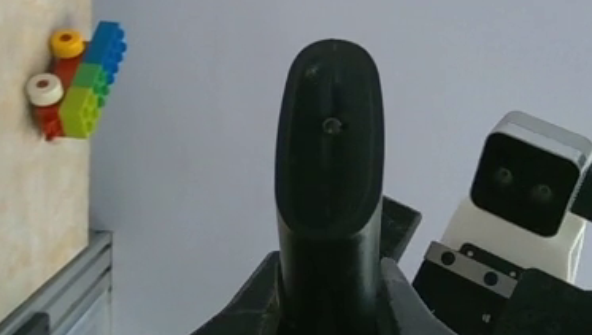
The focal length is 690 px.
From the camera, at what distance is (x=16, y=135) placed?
0.575 m

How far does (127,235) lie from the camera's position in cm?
85.2

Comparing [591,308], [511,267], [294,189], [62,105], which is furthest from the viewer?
[62,105]

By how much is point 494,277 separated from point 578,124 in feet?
1.876

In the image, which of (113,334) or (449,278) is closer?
(449,278)

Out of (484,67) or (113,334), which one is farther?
(113,334)

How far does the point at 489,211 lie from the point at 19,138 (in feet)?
1.388

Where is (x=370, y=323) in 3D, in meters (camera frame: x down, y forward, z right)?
(0.026, 0.112, 0.012)

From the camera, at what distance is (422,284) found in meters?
0.297

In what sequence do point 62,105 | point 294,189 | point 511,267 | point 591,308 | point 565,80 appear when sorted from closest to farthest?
point 294,189
point 591,308
point 511,267
point 62,105
point 565,80

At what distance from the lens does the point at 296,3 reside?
0.786m

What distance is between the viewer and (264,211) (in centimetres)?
83.7

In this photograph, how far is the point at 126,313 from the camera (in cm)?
87.3

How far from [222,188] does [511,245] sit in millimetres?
567

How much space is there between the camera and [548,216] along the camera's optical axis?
0.941ft

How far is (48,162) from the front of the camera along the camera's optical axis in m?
0.647

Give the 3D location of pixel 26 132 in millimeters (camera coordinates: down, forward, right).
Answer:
(-29, 594, -229)

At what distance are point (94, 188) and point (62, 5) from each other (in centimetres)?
26.2

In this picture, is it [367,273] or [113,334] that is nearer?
[367,273]

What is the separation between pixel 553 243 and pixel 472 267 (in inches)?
1.46

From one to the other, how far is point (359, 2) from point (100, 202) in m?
0.391

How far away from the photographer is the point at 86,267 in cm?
76.3

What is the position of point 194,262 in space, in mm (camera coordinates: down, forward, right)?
(118, 854, -125)
